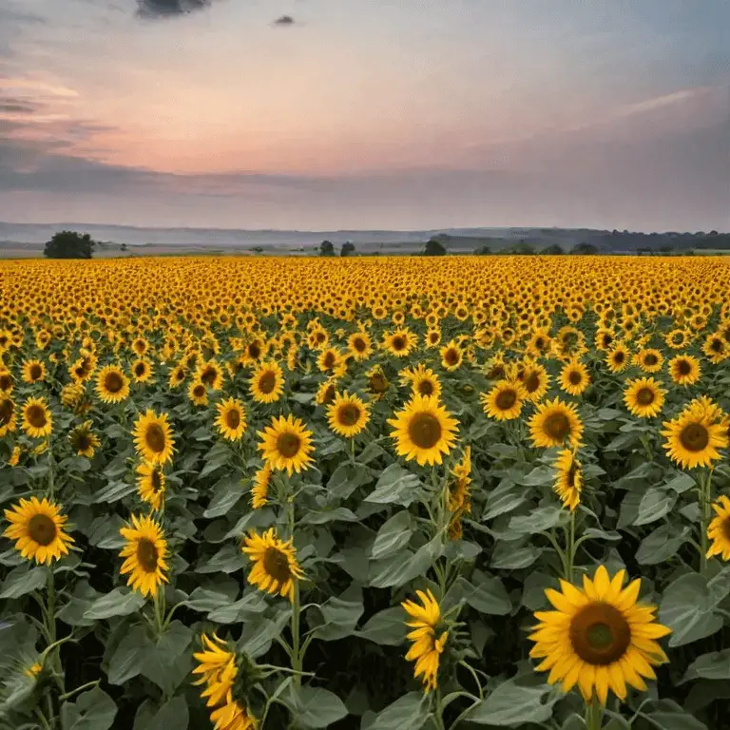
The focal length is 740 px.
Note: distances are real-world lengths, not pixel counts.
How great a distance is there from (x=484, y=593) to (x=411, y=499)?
59cm

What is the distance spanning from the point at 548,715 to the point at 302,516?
7.78ft

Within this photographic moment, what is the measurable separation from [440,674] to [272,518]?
200 cm

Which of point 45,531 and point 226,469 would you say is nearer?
point 45,531

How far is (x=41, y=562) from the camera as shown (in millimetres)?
4008

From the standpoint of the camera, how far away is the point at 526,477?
4344mm

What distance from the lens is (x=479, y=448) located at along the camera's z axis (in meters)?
5.73

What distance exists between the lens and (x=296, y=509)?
4.62 m

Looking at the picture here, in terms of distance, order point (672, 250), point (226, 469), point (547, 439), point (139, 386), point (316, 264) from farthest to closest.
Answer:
point (672, 250) > point (316, 264) > point (139, 386) > point (226, 469) > point (547, 439)

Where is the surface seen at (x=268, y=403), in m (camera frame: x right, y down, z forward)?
(-0.95, 0.38, 7.30)

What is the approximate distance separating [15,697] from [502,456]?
3519 millimetres

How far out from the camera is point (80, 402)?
22.5ft

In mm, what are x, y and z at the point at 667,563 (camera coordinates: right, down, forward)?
(2042, 1337, 4996)

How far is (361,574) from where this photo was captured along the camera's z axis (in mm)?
4152

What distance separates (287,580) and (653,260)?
43795 millimetres

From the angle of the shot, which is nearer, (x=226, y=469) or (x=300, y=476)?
(x=300, y=476)

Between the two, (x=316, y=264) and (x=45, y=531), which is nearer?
(x=45, y=531)

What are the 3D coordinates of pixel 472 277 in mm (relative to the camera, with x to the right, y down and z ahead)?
(3622, -2952, 24875)

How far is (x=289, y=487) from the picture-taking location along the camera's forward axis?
437 centimetres

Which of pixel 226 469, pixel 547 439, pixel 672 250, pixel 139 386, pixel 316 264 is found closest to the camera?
pixel 547 439

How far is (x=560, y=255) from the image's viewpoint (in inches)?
2137

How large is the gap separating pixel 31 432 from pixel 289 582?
3.85 metres

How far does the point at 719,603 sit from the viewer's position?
3209 mm
